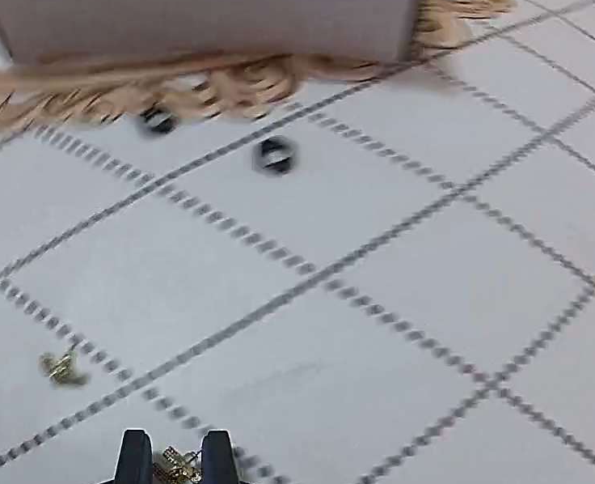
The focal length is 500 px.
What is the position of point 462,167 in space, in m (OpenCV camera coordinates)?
(0.062, -0.028, 0.179)

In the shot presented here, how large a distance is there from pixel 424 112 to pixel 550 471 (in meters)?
0.14

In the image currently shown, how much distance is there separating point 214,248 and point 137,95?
0.08 metres

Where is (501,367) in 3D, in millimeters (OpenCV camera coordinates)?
(65, 36, 144)

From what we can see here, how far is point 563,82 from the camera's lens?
0.705ft

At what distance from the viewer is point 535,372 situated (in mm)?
144

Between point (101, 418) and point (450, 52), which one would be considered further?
point (450, 52)

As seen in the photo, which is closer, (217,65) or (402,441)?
(402,441)

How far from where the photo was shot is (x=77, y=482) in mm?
115

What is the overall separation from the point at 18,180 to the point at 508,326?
178 millimetres

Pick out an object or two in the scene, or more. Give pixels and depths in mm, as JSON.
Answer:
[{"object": "patterned desk", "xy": [340, 335], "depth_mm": 144}]

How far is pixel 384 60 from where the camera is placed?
0.20 metres

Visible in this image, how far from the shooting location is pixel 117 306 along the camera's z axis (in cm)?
14.2

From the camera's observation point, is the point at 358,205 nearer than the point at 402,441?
No

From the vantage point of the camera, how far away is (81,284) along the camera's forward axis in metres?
0.14

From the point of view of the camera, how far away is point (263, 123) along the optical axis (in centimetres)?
18.0

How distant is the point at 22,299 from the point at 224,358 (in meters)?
0.07

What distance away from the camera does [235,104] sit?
0.18m
